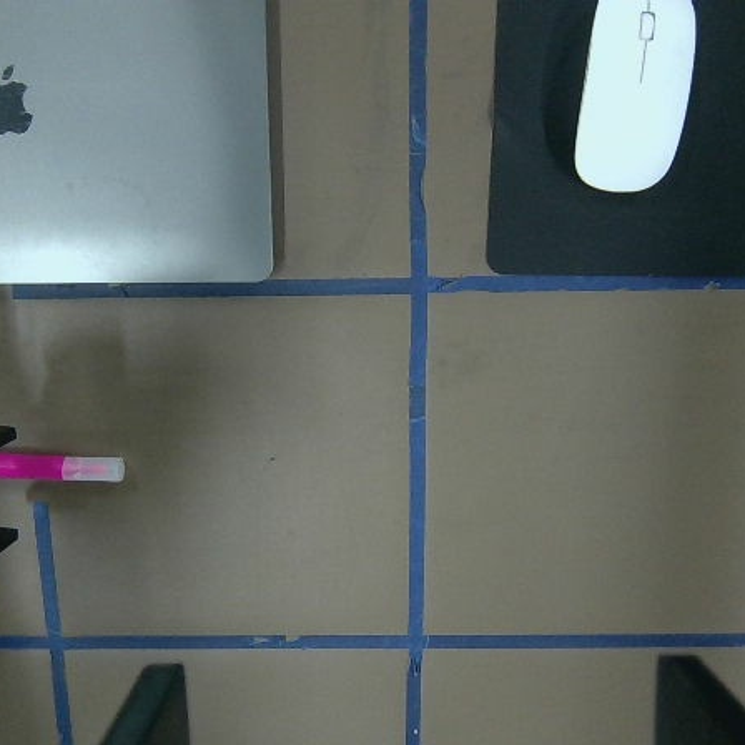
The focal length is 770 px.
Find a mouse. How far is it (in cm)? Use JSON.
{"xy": [642, 42], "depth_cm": 42.2}
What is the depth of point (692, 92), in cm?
44.9
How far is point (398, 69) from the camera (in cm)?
44.8
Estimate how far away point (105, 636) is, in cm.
53.2
